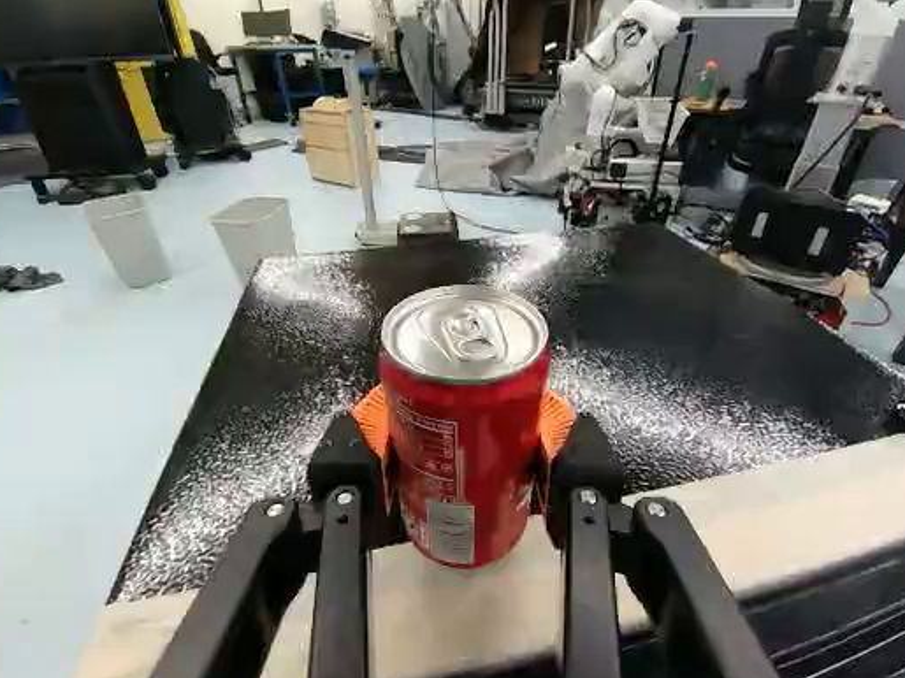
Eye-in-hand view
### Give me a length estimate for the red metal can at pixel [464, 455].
Around 11.3 cm, longest side.

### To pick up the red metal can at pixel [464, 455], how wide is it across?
Roughly 4.8 cm.

